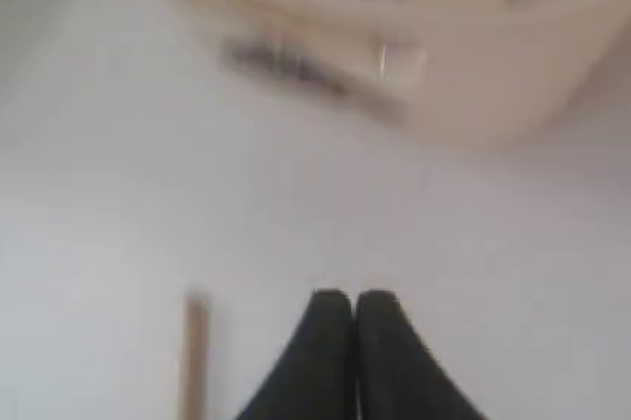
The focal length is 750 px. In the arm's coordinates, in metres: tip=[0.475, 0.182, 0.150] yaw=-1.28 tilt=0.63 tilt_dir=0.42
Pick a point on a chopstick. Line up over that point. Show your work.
Chopstick: pixel (193, 381)
Where the gripper would land: (367, 373)
Gap right in the image ≈ -0.063 m
Gap up in the image ≈ -0.003 m
Image right, in the arm's axes = (cos(yaw), sin(yaw)) = (cos(-1.28), sin(-1.28)) = (0.287, -0.958)
Image up, in the arm's axes = (-sin(yaw), cos(yaw)) = (0.958, 0.287)
Move = gap right × image right + gap up × image up = -0.063 × (0.287, -0.958) + (-0.003) × (0.958, 0.287) = (-0.021, 0.059) m
New position = tip + move = (0.475, 0.182) + (-0.021, 0.059) = (0.454, 0.241) m
Length of the move = √((-0.021)² + 0.059²) = 0.063 m
Lined up to begin with (within 0.02 m)? 0.063 ≥ 0.02, so no
